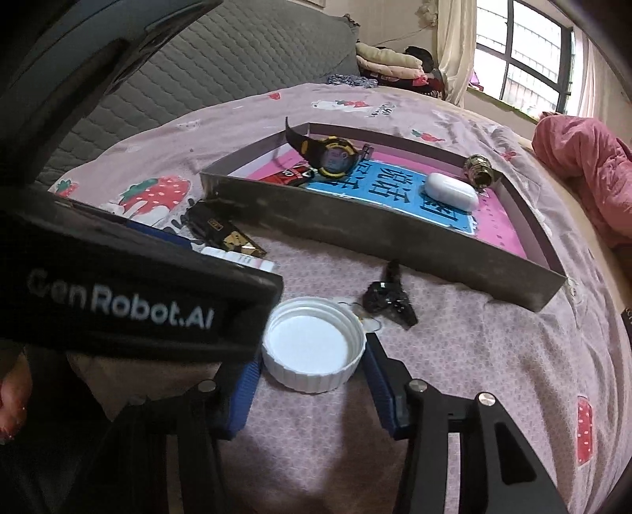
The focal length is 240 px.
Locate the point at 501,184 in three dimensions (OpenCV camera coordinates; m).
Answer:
(0.260, -0.128, 0.244)

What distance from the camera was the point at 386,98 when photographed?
629 millimetres

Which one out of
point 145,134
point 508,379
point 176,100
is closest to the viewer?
point 508,379

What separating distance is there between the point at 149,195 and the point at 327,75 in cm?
135.6

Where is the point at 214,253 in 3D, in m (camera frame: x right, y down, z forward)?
(-0.061, -0.014, 0.139)

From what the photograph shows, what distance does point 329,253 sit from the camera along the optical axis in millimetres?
169

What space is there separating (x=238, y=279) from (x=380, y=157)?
0.31m

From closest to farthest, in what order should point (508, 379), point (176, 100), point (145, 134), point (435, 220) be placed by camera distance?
point (508, 379) < point (435, 220) < point (145, 134) < point (176, 100)

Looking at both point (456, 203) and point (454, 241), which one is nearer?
point (454, 241)

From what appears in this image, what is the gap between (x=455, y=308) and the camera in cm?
13.4

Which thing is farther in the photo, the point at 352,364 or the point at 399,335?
the point at 399,335

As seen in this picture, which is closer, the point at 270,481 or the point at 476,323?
the point at 270,481

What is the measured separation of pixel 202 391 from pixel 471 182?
34.7 cm

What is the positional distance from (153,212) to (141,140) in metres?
0.35

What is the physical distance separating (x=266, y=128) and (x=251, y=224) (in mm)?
283

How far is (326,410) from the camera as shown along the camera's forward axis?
0.327 ft

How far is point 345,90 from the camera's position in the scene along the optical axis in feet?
2.25

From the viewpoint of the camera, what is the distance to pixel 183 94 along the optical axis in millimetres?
489

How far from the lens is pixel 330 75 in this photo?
3.444 ft

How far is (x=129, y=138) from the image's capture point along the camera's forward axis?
1.122ft

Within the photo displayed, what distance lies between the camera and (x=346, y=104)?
0.53 metres

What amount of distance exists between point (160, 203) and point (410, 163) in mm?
308

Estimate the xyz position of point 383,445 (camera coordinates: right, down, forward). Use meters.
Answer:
(0.031, 0.074, 0.085)
